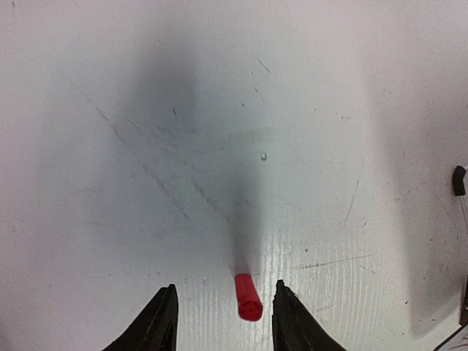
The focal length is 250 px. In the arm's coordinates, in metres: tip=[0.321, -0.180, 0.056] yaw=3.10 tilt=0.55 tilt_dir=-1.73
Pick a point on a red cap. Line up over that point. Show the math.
Red cap: at (247, 296)
Spot straight below the gripper: (222, 262)
Gap right in the picture ≈ 0.011 m
Gap up in the picture ≈ -0.010 m
Picture right, in the arm's axes = (cos(yaw), sin(yaw)) = (cos(3.10), sin(3.10)) = (-0.999, 0.042)
Picture up, in the arm's axes = (-sin(yaw), cos(yaw)) = (-0.042, -0.999)
Move = gap right · picture right + gap up · picture up = 0.011 · (-0.999, 0.042) + (-0.010) · (-0.042, -0.999) = (-0.011, 0.010) m
Goal = tip + move = (0.321, -0.180) + (-0.011, 0.010) = (0.310, -0.170) m
Distance to move = √((-0.011)² + 0.010²) = 0.015 m
Already lined up (within 0.02 m)? 0.015 < 0.02, so yes
